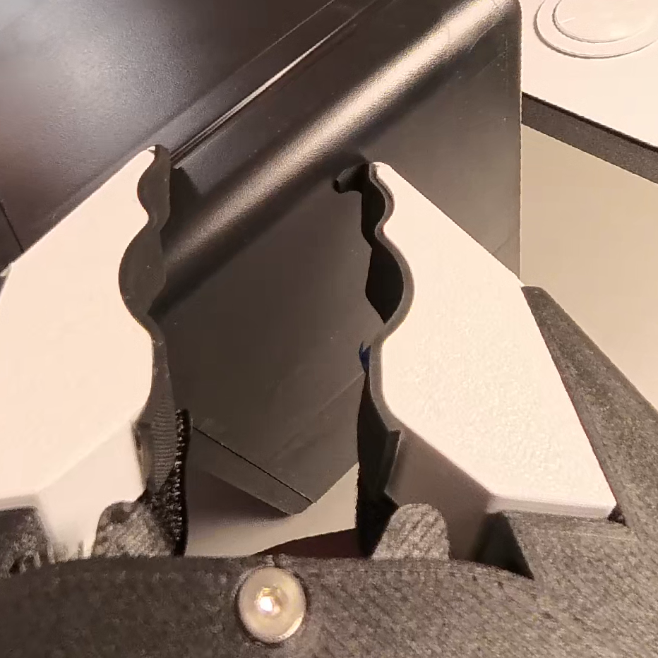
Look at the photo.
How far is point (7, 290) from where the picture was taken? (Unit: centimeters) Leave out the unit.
8.5

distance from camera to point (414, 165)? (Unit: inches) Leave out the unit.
6.4

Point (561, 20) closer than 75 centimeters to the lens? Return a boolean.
true

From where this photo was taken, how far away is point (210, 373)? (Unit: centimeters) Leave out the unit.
16.7

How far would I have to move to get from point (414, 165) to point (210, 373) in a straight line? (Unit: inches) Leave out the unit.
3.3

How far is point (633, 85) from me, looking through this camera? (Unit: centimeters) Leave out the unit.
36.5

